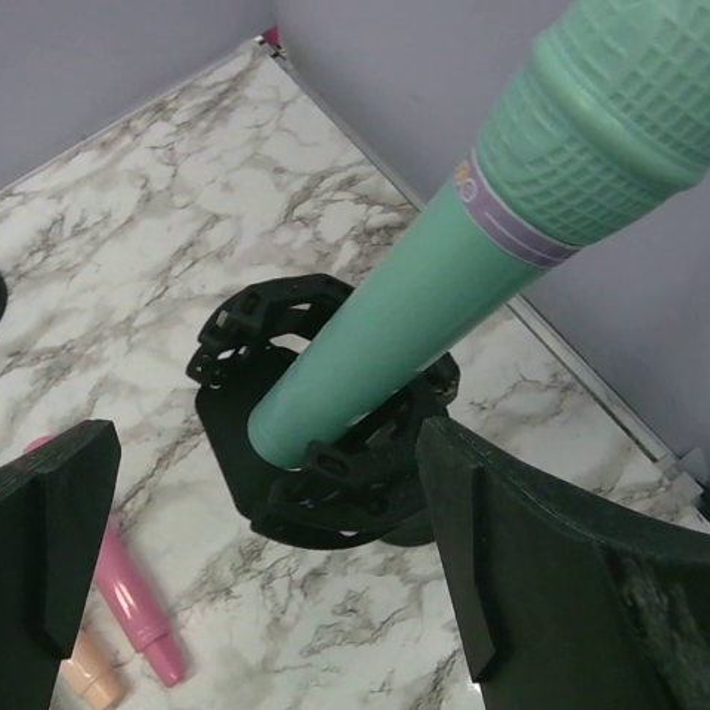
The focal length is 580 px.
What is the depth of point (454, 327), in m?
0.164
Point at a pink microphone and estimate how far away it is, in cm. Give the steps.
Location: (120, 583)
Edge pixels: (116, 615), (152, 595)
Span in the image = sqrt((152 - 116)^2 + (615 - 595)^2) = 41 px
True span ≈ 3.2 cm
Depth = focal length * true span / span in the image = 580 * 3.2 / 41 = 45.3 cm
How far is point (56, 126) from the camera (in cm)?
66.4
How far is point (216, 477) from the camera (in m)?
0.526
